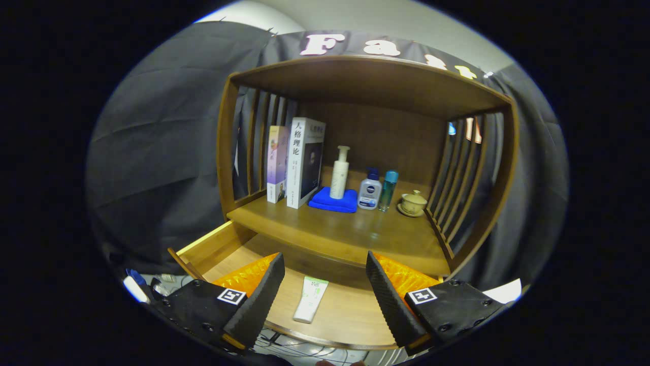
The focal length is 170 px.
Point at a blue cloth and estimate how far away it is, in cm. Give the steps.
Pixel: (344, 205)
Edges: (312, 197), (356, 201)
Apparent span = √((356 − 312)² + (201 − 197)²) = 44 px
Physical span ≈ 12.6 cm
Distance = focal length × physical span ÷ apparent span = 170 × 12.6 ÷ 44 = 48.7 cm
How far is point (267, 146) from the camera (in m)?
0.457
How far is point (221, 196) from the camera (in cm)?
34.5
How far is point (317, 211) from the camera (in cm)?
45.1
